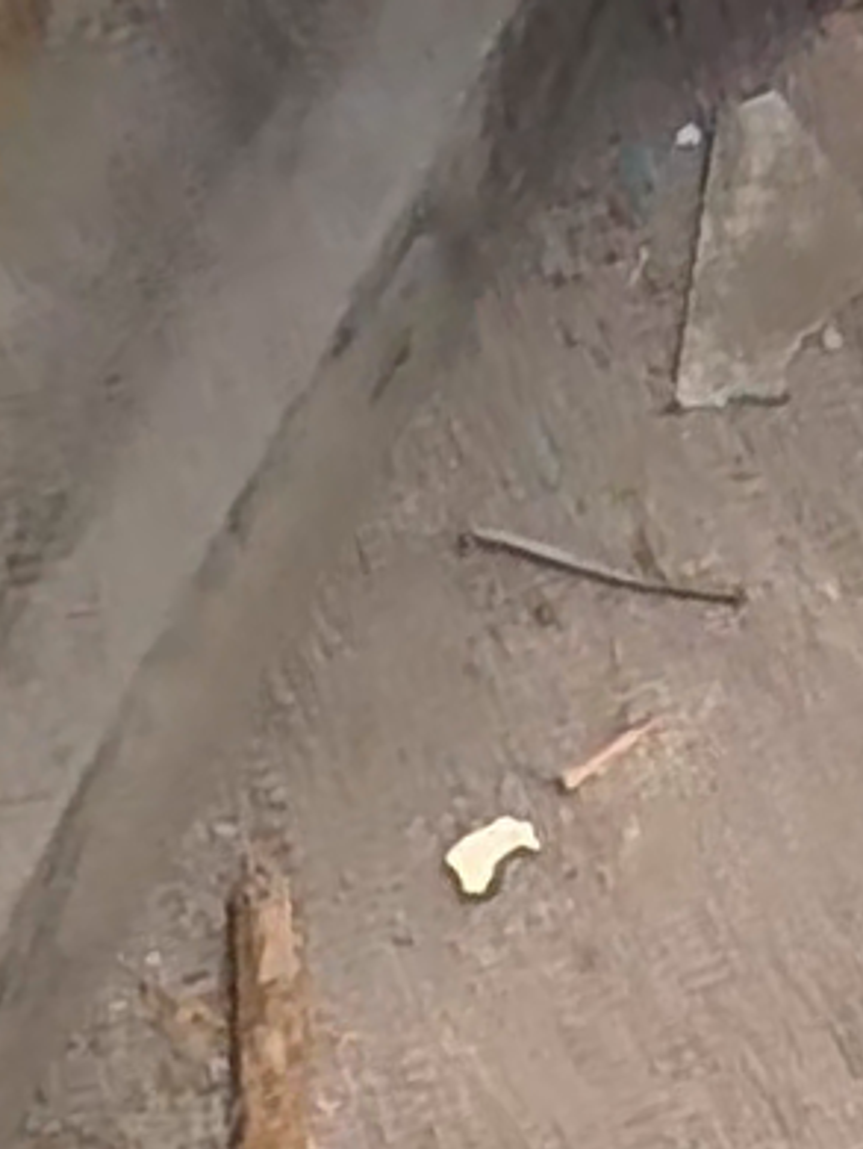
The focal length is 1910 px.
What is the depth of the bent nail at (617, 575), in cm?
54.8
